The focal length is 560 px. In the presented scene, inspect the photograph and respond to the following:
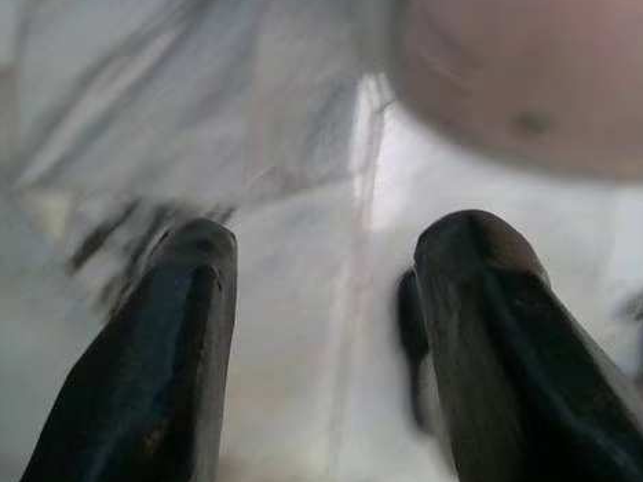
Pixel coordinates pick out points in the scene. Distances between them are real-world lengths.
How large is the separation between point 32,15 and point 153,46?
0.516 feet

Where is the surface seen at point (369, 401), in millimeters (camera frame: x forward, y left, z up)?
(638, -53, -179)

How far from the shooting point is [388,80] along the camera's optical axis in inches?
23.64

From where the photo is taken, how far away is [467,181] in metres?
0.606

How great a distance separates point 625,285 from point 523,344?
62.2 cm

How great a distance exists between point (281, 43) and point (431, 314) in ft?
1.835

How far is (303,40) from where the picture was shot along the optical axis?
0.601 meters

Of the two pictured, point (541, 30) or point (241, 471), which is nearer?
point (541, 30)

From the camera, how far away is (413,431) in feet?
2.104

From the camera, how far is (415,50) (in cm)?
57.9

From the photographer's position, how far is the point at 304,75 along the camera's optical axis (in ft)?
1.988

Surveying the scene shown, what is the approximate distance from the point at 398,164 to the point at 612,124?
0.210 metres

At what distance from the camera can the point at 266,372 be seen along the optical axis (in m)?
0.642

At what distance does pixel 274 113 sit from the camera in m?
0.612

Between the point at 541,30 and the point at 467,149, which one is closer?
the point at 541,30

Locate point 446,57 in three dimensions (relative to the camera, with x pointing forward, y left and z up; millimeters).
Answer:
(534, -120, 178)

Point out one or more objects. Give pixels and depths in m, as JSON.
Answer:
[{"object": "pink pillow", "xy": [574, 19], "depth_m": 0.389}]

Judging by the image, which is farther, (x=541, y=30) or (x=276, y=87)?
(x=276, y=87)
